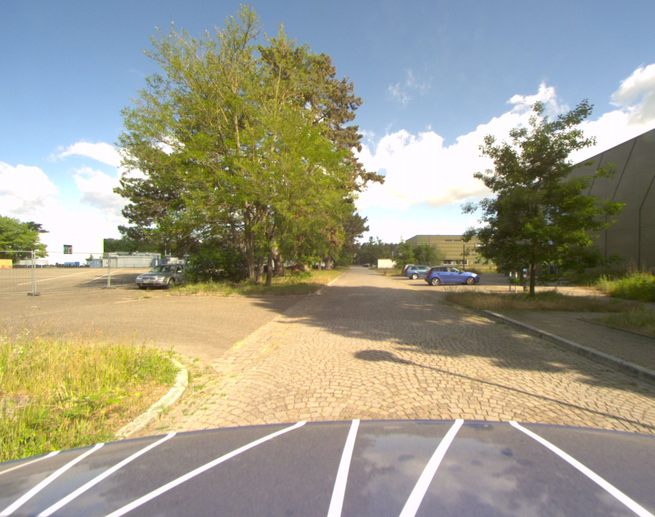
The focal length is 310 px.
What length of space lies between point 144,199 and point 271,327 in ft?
55.0

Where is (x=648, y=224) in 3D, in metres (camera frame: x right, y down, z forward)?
(20.97, -2.26, 18.07)

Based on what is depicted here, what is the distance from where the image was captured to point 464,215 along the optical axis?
11617 mm

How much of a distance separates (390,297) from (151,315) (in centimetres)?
979

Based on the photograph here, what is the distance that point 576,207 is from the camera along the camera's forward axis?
965 cm

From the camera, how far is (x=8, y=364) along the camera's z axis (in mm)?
4353

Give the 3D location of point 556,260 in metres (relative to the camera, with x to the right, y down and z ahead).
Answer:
(8.14, 0.09, 10.08)

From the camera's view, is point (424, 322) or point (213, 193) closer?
point (424, 322)

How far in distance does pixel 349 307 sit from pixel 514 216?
669 centimetres

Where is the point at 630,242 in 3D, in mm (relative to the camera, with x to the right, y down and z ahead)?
(21064, -1153, 19318)

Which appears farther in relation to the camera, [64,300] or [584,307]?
[64,300]

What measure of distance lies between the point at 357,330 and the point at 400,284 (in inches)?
713

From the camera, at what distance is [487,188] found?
12.6 m

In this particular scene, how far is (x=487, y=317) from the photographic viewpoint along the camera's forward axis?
888 cm

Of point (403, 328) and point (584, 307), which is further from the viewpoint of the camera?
point (584, 307)

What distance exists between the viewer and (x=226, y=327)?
8331 mm

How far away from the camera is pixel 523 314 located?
8848 mm

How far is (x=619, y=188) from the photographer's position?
20.4 m

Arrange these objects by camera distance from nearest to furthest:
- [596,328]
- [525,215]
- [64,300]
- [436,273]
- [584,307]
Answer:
[596,328]
[584,307]
[525,215]
[64,300]
[436,273]

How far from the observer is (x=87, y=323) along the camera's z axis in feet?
29.6

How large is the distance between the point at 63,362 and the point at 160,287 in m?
15.0

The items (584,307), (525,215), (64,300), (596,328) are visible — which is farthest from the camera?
(64,300)

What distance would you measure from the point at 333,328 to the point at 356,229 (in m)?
40.1
